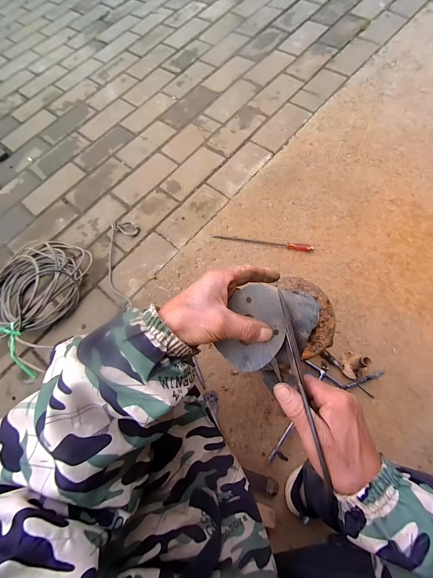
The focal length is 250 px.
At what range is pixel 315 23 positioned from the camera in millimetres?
1484

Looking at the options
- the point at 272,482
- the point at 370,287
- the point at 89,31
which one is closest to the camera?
the point at 272,482

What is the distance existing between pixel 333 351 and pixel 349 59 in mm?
1538

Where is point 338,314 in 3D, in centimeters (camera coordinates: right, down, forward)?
(41.2, 8.7, 85.5)

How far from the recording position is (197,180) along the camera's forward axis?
111.5 centimetres

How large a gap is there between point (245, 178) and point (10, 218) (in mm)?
1034

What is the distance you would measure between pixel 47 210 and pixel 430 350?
5.125 feet

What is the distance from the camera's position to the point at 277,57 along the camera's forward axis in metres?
1.39

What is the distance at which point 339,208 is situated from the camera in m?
1.01

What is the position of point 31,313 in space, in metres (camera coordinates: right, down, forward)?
(-0.641, 0.085, 0.872)

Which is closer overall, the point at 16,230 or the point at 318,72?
the point at 16,230

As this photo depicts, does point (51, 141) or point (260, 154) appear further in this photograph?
point (51, 141)

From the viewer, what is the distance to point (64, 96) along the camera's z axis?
137.1 cm

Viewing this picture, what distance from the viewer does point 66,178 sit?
1.16 meters

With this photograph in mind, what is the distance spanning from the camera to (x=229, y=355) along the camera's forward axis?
292 millimetres

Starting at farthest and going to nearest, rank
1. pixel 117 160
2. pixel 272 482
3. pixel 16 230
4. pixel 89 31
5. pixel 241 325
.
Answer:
pixel 89 31 → pixel 117 160 → pixel 16 230 → pixel 272 482 → pixel 241 325

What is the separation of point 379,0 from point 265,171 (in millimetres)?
1492

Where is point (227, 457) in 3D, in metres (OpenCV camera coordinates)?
(0.017, 0.265, 0.397)

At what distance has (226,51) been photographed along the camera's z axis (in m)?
1.44

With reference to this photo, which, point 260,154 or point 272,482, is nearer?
point 272,482

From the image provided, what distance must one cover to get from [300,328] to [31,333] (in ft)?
3.33

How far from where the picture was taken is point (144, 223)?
1.03 m

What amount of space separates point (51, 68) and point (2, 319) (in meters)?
1.56
